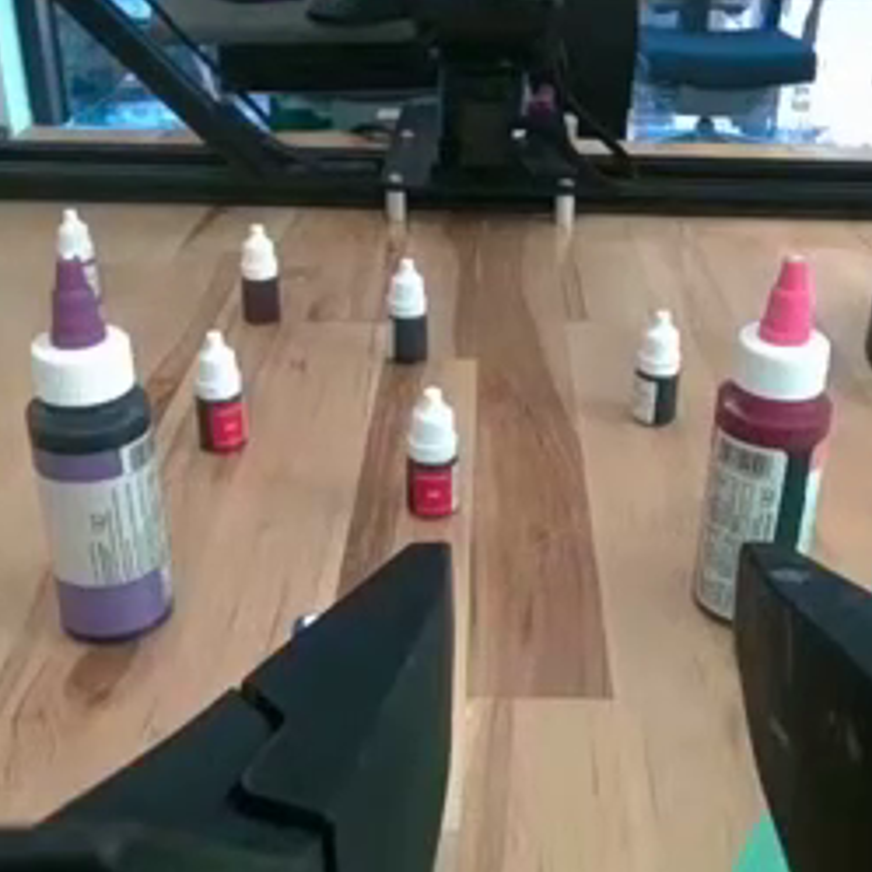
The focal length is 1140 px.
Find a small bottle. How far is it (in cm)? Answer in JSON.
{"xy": [218, 365], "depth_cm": 44.3}
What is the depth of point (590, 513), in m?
0.425
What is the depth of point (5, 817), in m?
0.292
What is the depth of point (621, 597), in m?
0.380
